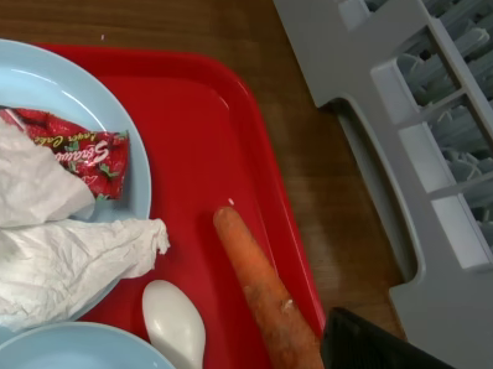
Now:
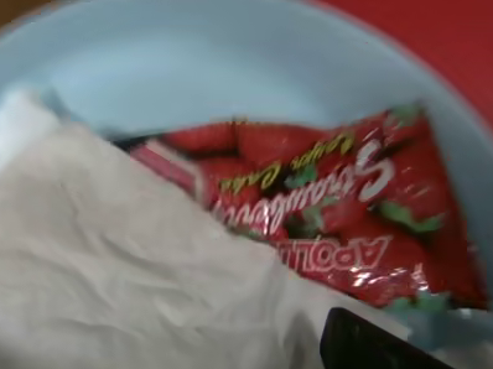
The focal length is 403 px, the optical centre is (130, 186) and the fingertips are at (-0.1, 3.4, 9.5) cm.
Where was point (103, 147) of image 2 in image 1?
out of view
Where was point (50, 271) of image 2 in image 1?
out of view
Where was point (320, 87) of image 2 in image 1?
[92, 114]
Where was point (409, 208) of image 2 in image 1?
[109, 167]
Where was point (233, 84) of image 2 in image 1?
[55, 100]
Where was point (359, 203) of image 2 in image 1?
[92, 163]
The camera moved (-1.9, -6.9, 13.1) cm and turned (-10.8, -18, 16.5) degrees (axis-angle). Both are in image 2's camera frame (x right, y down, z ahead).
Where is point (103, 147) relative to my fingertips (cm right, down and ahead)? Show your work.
Match in image 1: out of view, so can't triangulate
Estimated depth ≈ 11.5 cm
Right of the camera = (x − centre x) × depth ÷ focal length = (103 − 130) × 11.5 ÷ 403 = -0.8 cm
Down from the camera = (y − centre y) × depth ÷ focal length = (147 − 186) × 11.5 ÷ 403 = -1.1 cm
From the fingertips = (right, down, depth) − fingertips = (-0.8, -1.1, 11.5) − (-0.1, 3.4, 9.5) = (-0.7, -4.5, 2.0) cm
If I closed now, would that point be between the fingertips? no
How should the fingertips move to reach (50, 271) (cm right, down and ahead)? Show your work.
Match in image 1: out of view, so can't triangulate
Estimated depth ≈ 10.1 cm
Right of the camera = (x − centre x) × depth ÷ focal length = (50 − 130) × 10.1 ÷ 403 = -2.0 cm
Down from the camera = (y − centre y) × depth ÷ focal length = (271 − 186) × 10.1 ÷ 403 = 2.1 cm
From the fingertips = (right, down, depth) − fingertips = (-2.0, 2.1, 10.1) − (-0.1, 3.4, 9.5) = (-1.9, -1.3, 0.6) cm
If I closed now, would that point be between the fingertips? maybe
